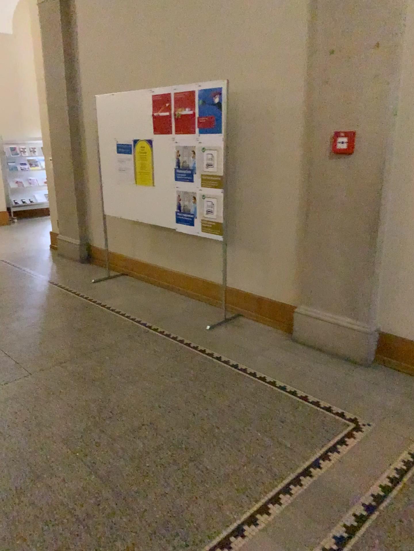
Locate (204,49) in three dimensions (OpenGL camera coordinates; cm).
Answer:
(-1, 185, -384)

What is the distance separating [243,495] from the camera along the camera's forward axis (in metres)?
2.01

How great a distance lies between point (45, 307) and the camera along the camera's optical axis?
13.9 feet

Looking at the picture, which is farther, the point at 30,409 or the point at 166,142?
the point at 166,142

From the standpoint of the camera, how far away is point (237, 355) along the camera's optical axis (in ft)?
10.9

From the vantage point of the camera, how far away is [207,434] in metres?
2.43

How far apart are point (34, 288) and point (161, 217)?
1638mm

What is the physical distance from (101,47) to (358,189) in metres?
3.43

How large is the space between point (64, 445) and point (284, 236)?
7.17 ft

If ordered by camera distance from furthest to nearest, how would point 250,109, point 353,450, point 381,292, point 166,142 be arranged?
point 166,142
point 250,109
point 381,292
point 353,450

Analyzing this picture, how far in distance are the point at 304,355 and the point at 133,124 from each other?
2631mm

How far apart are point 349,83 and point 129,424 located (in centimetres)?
244

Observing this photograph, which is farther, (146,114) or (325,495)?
(146,114)

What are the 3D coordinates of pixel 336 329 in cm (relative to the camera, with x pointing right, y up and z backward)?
(93, -43, -325)

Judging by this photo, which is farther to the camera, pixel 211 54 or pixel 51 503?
pixel 211 54

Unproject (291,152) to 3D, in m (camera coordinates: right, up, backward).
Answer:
(0.63, 0.87, -3.40)

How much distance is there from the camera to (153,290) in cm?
472

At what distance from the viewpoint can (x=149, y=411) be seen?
2.63 m

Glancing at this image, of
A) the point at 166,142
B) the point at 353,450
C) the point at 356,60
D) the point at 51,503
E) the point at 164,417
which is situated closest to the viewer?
the point at 51,503

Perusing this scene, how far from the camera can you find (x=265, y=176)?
3.67 metres

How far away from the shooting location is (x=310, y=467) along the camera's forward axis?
2.18m

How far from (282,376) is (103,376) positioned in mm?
1179

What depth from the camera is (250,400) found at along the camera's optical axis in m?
2.75
